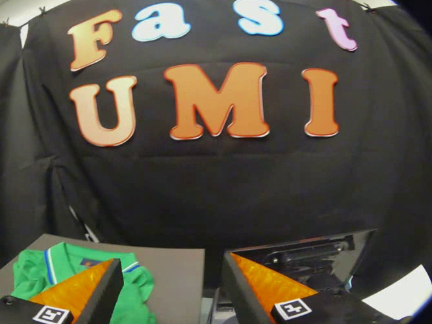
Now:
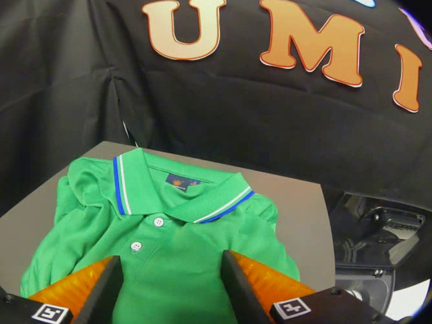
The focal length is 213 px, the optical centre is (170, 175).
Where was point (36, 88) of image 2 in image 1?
out of view
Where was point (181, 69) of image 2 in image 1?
[109, 154]
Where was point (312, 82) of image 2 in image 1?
[221, 145]
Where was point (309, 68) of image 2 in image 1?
[215, 132]
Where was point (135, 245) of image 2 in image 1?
hidden
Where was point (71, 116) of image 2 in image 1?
[22, 203]
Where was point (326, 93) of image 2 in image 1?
[236, 151]
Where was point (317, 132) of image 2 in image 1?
[239, 188]
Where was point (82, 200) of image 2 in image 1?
[29, 276]
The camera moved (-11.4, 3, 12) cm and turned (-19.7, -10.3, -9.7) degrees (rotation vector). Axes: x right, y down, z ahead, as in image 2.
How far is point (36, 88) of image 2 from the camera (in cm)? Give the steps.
Match in image 1: out of view, so can't triangulate
Estimated depth ≈ 63.1 cm
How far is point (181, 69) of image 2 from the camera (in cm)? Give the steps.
Match in image 1: (109, 154)
Lens distortion: too large to triangulate
Estimated depth ≈ 78.1 cm
